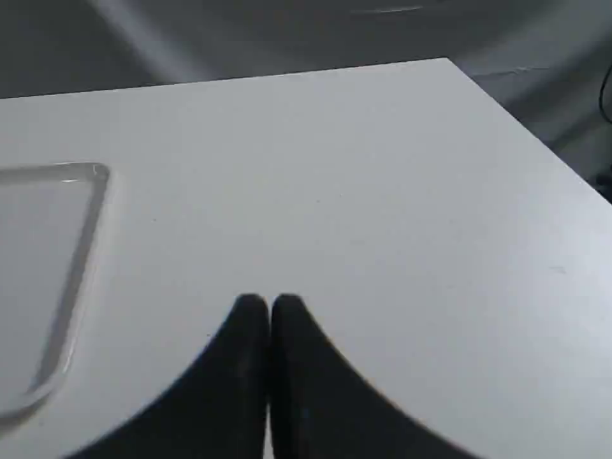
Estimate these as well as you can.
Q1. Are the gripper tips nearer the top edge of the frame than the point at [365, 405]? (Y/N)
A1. Y

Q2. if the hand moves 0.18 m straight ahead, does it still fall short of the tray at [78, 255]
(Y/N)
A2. Y

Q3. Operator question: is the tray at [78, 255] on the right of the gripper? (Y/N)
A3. N

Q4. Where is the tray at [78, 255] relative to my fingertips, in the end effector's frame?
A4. left 0.135 m, down 0.106 m, forward 0.261 m

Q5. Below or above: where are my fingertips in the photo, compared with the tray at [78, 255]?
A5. below

